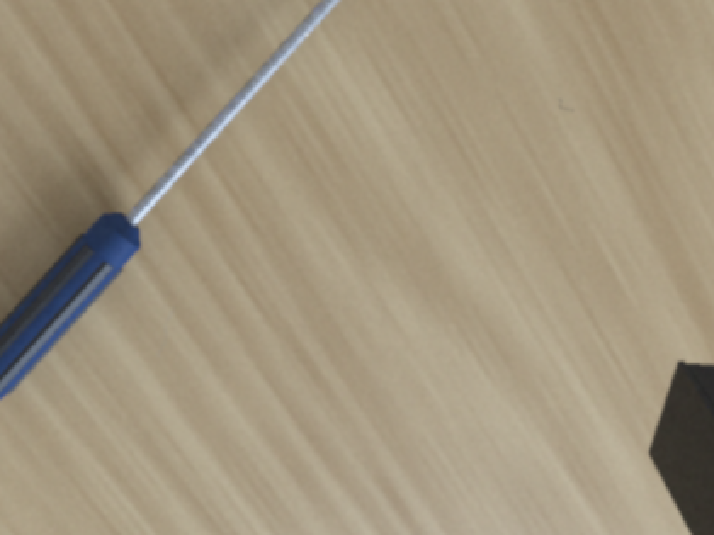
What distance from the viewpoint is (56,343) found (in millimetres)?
223

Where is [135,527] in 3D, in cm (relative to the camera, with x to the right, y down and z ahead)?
(-5.9, 6.9, 24.2)

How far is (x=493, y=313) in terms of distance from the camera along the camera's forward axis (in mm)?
250

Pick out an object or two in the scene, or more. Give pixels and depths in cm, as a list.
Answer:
- screwdriver (109, 243): 20.7 cm

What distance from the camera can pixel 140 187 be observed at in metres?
0.217

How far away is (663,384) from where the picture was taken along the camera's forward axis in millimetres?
269

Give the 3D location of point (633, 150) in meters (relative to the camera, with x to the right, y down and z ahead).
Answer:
(0.069, -0.030, 0.247)

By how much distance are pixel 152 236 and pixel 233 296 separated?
0.085ft

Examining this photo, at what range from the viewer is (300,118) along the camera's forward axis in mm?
222

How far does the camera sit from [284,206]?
0.747 ft

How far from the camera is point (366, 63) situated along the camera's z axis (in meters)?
0.223

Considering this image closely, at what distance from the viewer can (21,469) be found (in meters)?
0.229
